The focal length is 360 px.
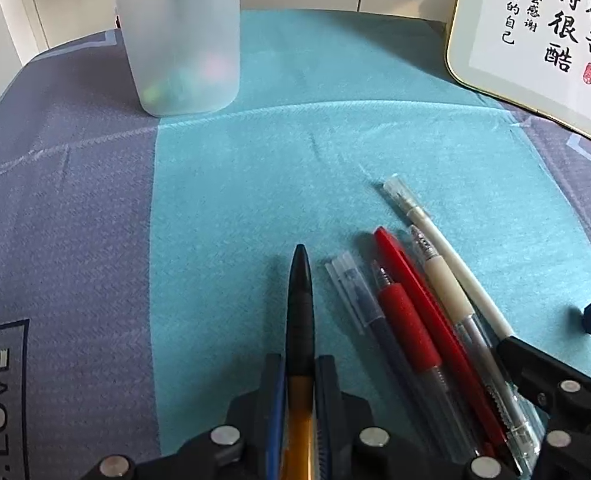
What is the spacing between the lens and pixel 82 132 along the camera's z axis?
19.4cm

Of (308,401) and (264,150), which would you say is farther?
(264,150)

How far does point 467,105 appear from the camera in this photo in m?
0.232

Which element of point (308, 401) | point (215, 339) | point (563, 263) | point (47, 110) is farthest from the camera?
point (47, 110)

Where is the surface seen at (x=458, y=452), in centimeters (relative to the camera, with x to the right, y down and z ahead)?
(6.1, 7.8, 10.8)

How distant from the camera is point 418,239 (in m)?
0.156

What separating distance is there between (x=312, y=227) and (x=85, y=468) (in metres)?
0.141

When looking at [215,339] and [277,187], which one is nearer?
[215,339]

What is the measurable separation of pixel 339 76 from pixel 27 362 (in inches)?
9.90

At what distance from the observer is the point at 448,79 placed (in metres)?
0.253

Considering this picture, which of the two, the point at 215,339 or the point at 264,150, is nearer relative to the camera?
the point at 215,339

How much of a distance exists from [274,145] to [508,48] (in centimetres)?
20.9

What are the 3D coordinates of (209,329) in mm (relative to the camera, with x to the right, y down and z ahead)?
(-33, 34, 134)

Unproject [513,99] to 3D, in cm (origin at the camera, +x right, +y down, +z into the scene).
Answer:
(17.7, -12.1, 24.2)

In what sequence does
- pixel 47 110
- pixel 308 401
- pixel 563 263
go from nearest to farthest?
1. pixel 308 401
2. pixel 563 263
3. pixel 47 110

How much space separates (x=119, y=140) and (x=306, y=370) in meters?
0.168

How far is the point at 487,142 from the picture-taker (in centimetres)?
21.1

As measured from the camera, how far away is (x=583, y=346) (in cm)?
13.6

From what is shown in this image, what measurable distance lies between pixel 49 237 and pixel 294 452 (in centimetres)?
15.2

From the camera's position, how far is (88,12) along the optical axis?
416mm

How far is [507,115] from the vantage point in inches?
9.07

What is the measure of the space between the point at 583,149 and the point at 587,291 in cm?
15.2

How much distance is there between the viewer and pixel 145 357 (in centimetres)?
12.6
